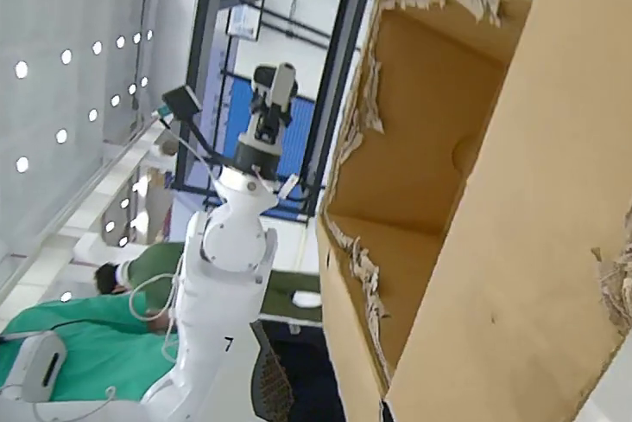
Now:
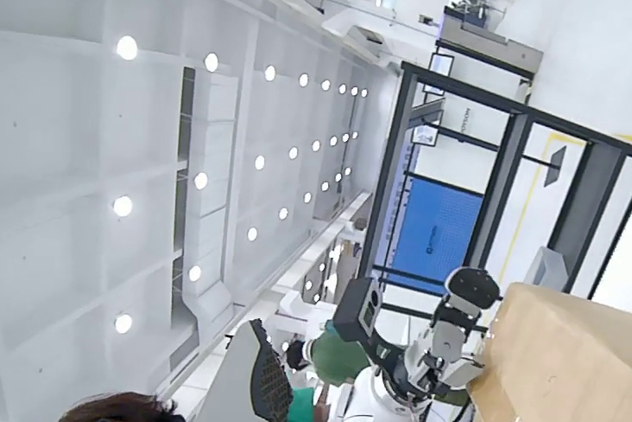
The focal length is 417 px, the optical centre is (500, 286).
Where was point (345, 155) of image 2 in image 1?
[139, 61]
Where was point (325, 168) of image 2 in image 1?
[112, 77]
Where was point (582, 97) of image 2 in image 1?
out of view
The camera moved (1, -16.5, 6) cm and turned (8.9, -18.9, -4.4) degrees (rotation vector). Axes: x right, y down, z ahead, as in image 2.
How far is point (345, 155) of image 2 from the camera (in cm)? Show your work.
In image 1: (139, 61)
Lens distortion: too large to triangulate
Depth by eye ≈ 596.4 cm
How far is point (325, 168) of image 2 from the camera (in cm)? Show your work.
In image 1: (112, 77)
Lens distortion: too large to triangulate
Depth by eye ≈ 598.5 cm
